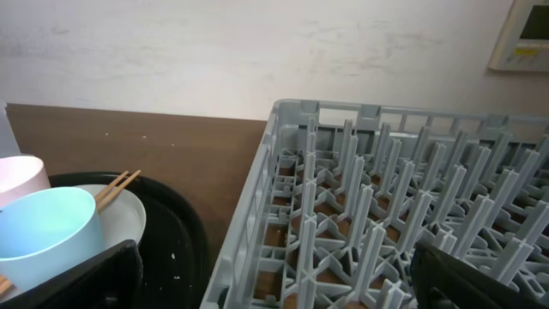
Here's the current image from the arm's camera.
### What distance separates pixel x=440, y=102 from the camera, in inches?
22.5 inches.

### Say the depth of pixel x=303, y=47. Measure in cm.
55.3 centimeters.

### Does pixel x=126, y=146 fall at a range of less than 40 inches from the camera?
Yep.

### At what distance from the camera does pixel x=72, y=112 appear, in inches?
25.8 inches.

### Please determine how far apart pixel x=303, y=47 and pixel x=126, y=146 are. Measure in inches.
15.3 inches.

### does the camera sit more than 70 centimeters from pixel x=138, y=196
Nope.

